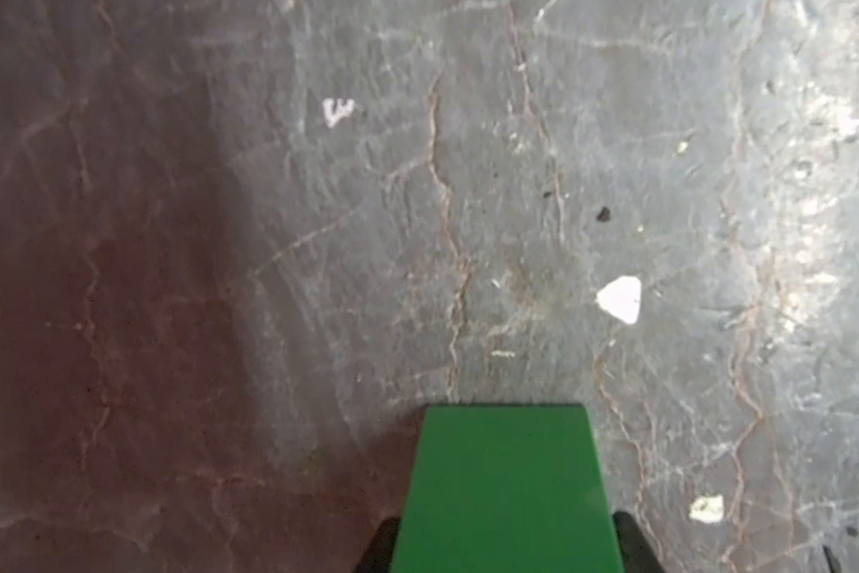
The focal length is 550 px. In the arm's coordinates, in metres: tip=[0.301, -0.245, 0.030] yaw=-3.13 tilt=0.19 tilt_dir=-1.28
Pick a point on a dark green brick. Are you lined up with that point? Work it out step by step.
Dark green brick: at (504, 492)
Spot straight below the gripper: (505, 543)
Offset right in the image ≈ -0.001 m
Offset up in the image ≈ 0.015 m
Image right, in the arm's axes = (cos(yaw), sin(yaw)) = (cos(-3.13), sin(-3.13)) = (-1.000, -0.012)
Image up, in the arm's axes = (-sin(yaw), cos(yaw)) = (0.012, -1.000)
Move = offset right * image right + offset up * image up = -0.001 * (-1.000, -0.012) + 0.015 * (0.012, -1.000) = (0.001, -0.015) m
Goal = tip + move = (0.301, -0.245) + (0.001, -0.015) = (0.302, -0.260) m
Distance to move = sqrt(0.001^2 + (-0.015)^2) = 0.015 m
Lined up (within 0.02 m)? 0.015 < 0.02, so yes
